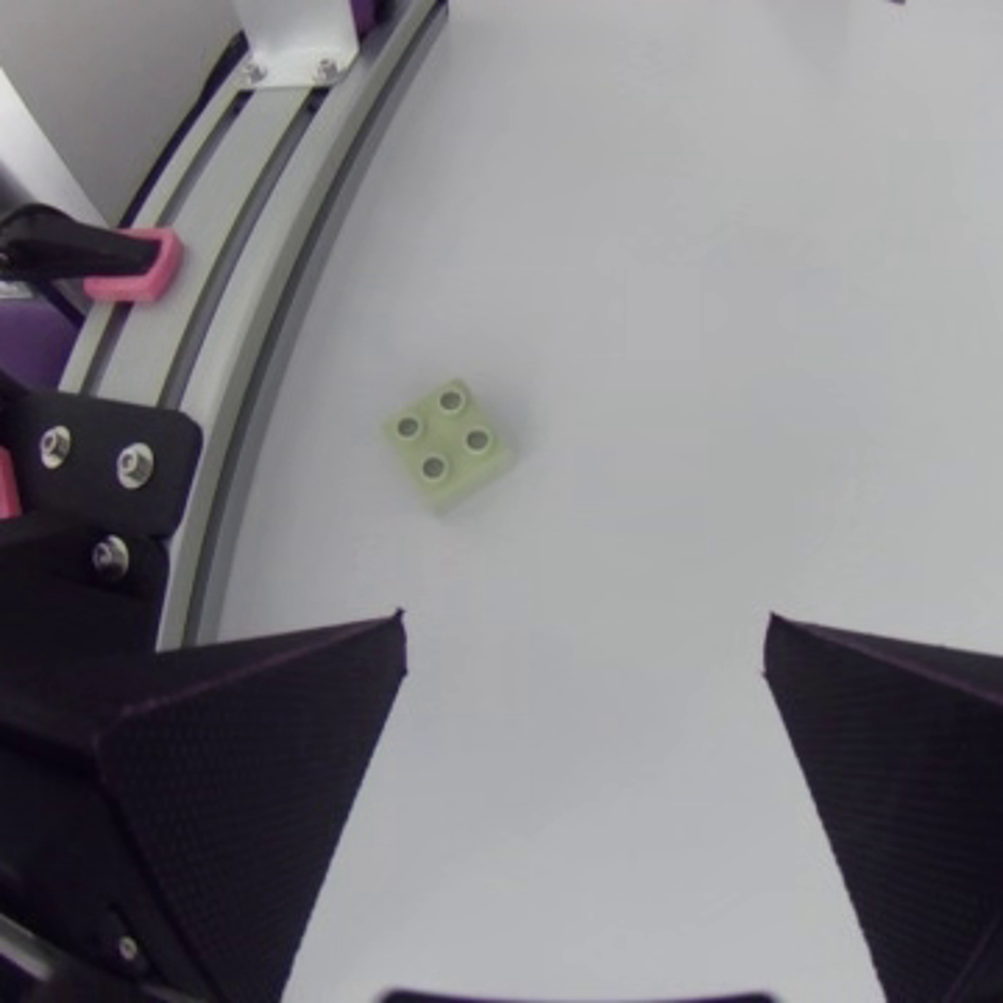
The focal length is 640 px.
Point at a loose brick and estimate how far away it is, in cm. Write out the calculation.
Position in the image: (449, 444)
Edges: (408, 470), (487, 417)
Span in the image = √((487 − 408)² + (470 − 417)²) = 95 px
True span ≈ 3.0 cm
Distance from the camera = focal length × true span / span in the image = 640 × 3.0 / 95 = 20.2 cm
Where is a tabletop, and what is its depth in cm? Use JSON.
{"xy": [845, 332], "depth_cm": 24.7}
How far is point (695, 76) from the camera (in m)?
0.291
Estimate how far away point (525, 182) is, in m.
0.256
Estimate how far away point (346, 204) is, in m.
0.240
